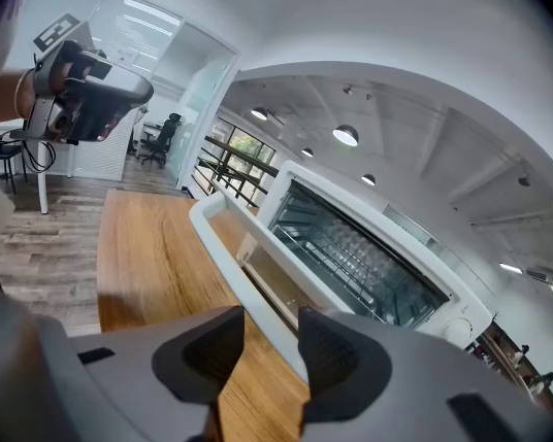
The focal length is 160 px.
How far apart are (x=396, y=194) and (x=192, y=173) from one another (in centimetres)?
560.6

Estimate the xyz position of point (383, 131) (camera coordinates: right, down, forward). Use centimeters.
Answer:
(274.9, -233.7, 330.0)

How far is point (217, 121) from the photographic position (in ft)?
15.203

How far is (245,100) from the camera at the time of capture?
4192 mm

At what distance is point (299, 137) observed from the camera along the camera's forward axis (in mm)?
5237

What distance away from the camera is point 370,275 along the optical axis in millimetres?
398

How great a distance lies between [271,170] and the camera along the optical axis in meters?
1.431

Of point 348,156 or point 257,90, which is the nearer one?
point 257,90

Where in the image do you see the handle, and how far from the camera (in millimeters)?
[228, 266], 130 millimeters

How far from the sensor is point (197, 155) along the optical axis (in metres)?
2.302

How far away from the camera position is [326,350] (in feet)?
0.230

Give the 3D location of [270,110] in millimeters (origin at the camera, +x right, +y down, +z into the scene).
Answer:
(-166, -3775, 4731)

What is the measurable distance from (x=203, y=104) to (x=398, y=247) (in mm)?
2924

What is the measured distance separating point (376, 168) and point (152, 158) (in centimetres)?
622.8

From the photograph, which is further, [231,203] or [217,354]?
[231,203]

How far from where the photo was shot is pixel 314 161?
565.8 cm

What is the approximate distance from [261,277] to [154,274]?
0.215 metres
